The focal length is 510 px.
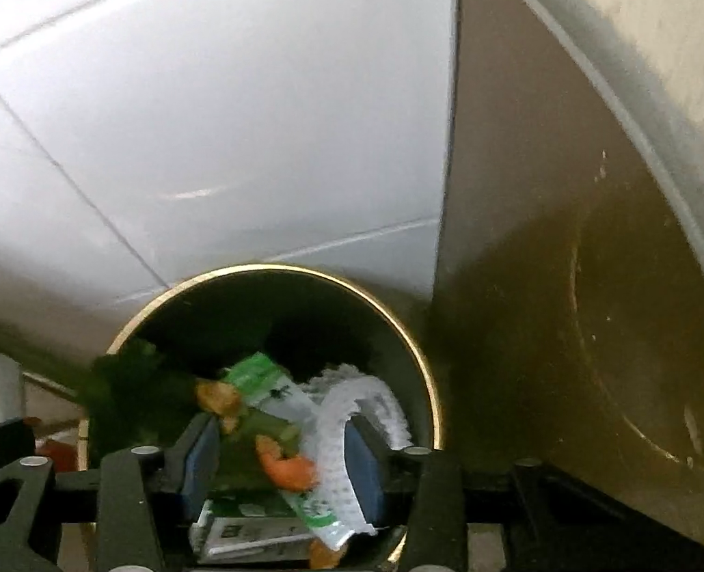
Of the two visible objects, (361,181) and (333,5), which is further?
(361,181)

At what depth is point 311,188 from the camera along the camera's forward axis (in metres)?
0.33

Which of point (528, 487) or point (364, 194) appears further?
point (364, 194)

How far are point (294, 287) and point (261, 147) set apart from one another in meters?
0.11

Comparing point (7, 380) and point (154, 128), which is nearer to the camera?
point (154, 128)

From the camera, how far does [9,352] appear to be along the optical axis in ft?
1.15

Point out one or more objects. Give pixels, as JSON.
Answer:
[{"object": "gold-rimmed bin", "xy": [426, 374]}, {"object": "brown cabinet panel", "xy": [546, 272]}]

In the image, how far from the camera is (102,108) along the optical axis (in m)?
0.22

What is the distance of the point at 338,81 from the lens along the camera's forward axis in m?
0.25

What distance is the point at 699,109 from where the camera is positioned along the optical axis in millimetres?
94

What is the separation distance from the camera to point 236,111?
9.90 inches

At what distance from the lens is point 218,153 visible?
0.28 metres

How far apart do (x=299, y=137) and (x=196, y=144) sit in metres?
0.06

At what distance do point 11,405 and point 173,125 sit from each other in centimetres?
24.8

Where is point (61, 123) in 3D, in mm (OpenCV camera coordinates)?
(-144, -85, 218)

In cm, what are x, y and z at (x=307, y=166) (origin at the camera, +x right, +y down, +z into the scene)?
(-2.6, -7.3, 30.6)

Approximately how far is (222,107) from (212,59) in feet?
0.10

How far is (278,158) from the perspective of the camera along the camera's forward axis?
0.29 m
